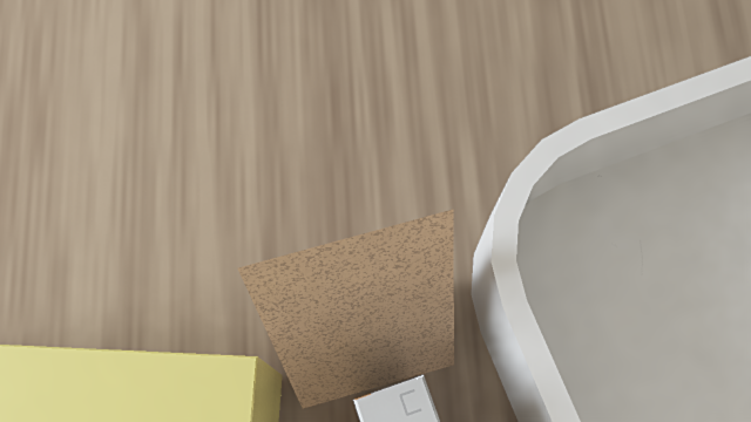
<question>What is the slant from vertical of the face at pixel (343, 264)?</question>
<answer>18°</answer>
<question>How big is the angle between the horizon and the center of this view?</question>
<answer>73°</answer>
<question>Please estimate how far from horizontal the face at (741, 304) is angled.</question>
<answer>0°</answer>
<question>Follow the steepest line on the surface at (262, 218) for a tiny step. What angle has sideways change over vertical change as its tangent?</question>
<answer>90°</answer>
